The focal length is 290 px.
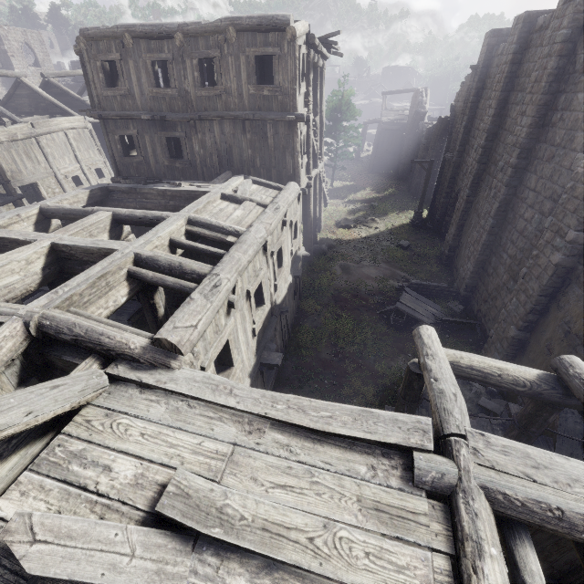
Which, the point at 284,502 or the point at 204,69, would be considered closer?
the point at 284,502

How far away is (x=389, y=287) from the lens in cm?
1573

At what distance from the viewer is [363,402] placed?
9727mm

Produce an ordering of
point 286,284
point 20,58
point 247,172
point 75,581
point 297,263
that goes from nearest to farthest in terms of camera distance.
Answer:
point 75,581 < point 286,284 < point 297,263 < point 247,172 < point 20,58

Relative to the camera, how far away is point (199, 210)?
8.46 m

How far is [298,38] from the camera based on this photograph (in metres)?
11.0

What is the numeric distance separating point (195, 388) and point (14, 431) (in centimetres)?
180

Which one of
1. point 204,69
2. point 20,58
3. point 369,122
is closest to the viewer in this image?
point 204,69

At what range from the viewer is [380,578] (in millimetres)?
2438

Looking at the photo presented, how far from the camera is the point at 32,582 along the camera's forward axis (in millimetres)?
2449

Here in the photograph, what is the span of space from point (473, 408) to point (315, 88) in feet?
51.5

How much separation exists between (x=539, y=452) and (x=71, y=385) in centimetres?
539

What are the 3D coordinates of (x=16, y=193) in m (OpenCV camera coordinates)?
(-16.24, -5.79, 17.23)

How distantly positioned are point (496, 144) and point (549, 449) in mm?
13410

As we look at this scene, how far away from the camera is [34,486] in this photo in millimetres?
3037

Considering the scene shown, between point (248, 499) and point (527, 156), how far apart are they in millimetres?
13968

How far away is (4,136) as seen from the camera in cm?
1817

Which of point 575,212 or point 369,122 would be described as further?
point 369,122

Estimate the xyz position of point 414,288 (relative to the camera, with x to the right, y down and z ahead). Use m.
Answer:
(6.40, -0.17, 15.23)

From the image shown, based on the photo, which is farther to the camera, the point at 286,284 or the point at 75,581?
the point at 286,284

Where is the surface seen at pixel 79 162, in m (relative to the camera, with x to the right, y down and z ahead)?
(-16.78, -10.21, 23.09)

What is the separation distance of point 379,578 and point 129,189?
1197 centimetres

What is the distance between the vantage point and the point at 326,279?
1561 centimetres
